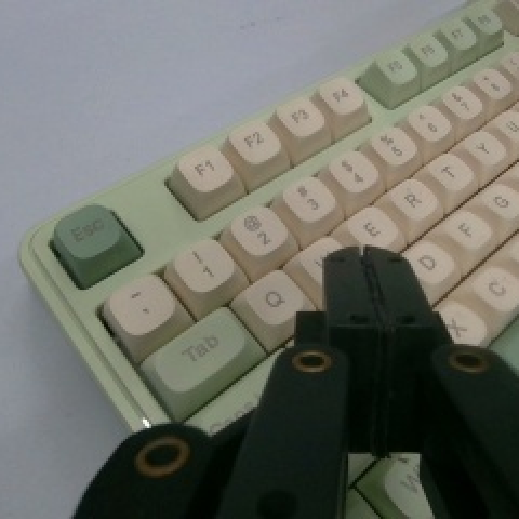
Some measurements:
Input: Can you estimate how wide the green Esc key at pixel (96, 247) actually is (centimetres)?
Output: About 2cm.
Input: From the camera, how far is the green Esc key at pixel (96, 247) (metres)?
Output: Its depth is about 0.13m.
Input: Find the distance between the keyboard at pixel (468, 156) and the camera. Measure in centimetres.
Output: Close to 16cm.
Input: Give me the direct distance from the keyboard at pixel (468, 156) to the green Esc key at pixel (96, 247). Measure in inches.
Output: Roughly 5in.
